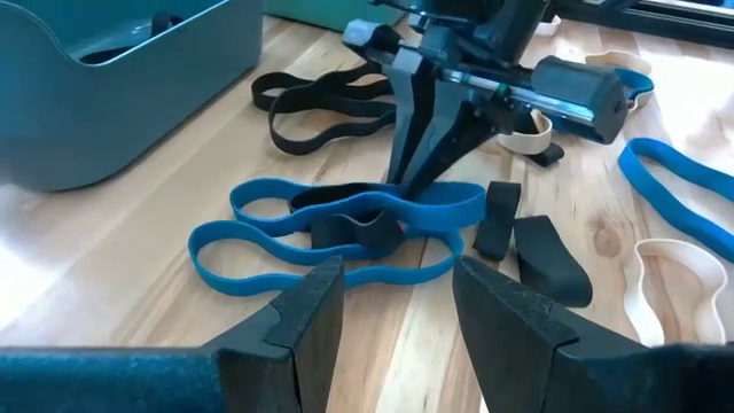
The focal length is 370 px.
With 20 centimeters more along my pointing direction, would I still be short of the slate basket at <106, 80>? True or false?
false
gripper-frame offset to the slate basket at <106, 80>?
left: 15.6 centimeters, then up: 5.3 centimeters, then forward: 11.9 centimeters
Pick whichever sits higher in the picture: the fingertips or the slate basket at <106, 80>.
the slate basket at <106, 80>
